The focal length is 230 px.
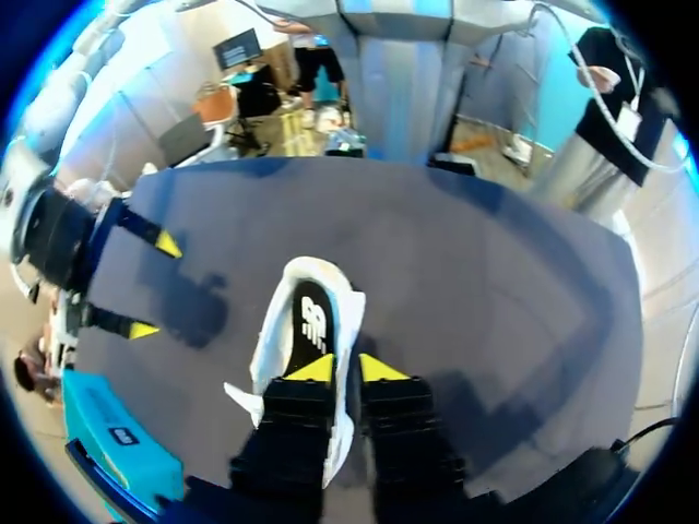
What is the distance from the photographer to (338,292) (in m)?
0.207

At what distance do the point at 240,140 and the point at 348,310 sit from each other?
6.965 feet

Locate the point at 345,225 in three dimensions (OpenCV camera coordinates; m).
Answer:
(-0.003, -0.065, 0.355)

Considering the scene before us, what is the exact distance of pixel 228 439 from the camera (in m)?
0.237

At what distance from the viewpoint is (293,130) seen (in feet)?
5.703

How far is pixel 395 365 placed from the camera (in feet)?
0.877

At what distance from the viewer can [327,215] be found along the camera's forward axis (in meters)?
0.366

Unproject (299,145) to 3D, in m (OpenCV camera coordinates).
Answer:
(-0.381, -0.968, 1.630)

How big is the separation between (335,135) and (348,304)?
1.096m

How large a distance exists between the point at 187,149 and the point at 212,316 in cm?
130.3

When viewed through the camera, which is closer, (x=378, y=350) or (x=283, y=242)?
(x=378, y=350)

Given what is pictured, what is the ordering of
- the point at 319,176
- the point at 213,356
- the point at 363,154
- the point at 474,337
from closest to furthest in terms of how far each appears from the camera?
1. the point at 474,337
2. the point at 213,356
3. the point at 319,176
4. the point at 363,154

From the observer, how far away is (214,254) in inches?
14.31

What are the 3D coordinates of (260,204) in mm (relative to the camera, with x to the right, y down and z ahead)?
(-161, -116, 394)

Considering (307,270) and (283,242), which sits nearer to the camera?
(307,270)

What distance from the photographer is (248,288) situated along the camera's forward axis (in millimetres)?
330

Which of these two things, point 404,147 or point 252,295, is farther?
point 404,147

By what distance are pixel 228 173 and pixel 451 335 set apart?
1.784ft

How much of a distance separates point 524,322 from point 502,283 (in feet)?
0.233

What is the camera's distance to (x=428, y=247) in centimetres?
32.6

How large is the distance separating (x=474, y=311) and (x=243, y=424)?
36.3 cm

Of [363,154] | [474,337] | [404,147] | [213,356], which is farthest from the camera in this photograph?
[363,154]

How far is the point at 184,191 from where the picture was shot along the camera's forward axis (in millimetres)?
458
